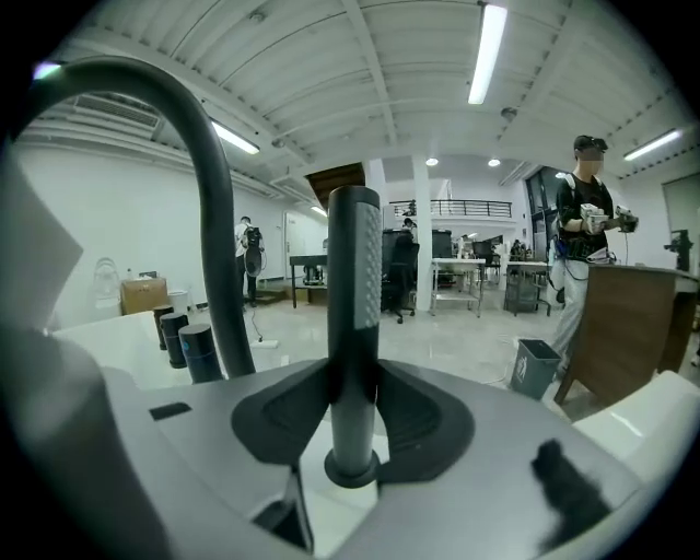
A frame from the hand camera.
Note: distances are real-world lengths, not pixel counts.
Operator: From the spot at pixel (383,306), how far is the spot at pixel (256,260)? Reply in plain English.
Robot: Measured point to point, the spot at pixel (383,306) and the spot at pixel (256,260) are 2.14m apart.
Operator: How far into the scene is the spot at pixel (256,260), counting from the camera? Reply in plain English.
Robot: The distance between the lens and the spot at pixel (256,260) is 2.47m.
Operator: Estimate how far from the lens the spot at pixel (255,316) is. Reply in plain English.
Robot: The depth of the spot at pixel (255,316) is 2.25m.
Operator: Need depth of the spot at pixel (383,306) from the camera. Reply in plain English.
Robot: The spot at pixel (383,306) has a depth from the camera of 2.40m.
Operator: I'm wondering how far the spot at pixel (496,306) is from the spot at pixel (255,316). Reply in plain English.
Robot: The 3D distance between the spot at pixel (255,316) and the spot at pixel (496,306) comes to 3.96m.
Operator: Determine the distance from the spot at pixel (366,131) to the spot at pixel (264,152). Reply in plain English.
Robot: distance from the spot at pixel (366,131) to the spot at pixel (264,152) is roughly 1.94m
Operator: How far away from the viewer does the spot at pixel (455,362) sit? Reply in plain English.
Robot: The range from the camera to the spot at pixel (455,362) is 1.09m.
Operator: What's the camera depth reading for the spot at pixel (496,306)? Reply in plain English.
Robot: From the viewpoint of this photo, the spot at pixel (496,306) is 2.36m away.
